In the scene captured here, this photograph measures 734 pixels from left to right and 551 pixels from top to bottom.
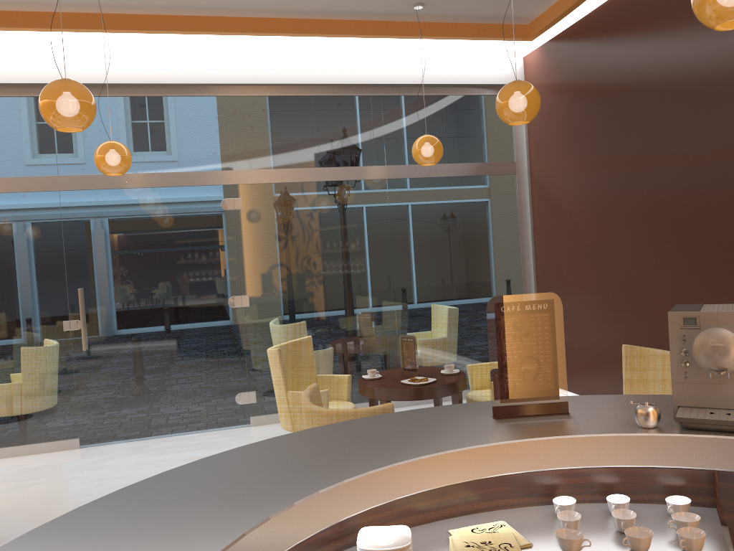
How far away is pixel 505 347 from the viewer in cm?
215

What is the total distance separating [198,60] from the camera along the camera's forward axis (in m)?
6.32

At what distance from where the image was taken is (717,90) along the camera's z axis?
439 cm

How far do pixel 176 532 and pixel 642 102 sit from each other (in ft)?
16.8

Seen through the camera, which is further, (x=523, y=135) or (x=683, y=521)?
(x=523, y=135)

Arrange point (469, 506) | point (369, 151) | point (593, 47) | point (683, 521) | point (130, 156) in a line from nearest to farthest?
point (683, 521), point (469, 506), point (130, 156), point (593, 47), point (369, 151)

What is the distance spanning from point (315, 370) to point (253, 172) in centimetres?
226

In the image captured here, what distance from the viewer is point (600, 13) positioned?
5.76m

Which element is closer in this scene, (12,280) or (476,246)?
(12,280)

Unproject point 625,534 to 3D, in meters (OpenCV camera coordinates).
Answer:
(0.71, 0.71, 1.75)

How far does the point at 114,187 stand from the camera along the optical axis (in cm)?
621

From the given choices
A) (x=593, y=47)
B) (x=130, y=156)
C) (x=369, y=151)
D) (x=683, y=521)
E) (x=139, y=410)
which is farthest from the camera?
(x=369, y=151)

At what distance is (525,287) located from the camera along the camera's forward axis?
288 inches

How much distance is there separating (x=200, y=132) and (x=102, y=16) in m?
1.33

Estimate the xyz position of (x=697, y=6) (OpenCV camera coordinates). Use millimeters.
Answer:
(1320, -1077, 2543)

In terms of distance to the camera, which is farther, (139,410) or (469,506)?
(139,410)

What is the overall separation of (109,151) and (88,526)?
432 centimetres

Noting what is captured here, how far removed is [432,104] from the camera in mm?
7023

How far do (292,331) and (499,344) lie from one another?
15.4ft

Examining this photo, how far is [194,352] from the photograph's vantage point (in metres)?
6.43

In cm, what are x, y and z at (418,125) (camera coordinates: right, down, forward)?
(57, -165, 698)

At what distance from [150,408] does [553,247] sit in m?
4.50

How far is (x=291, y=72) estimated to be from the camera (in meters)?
6.55
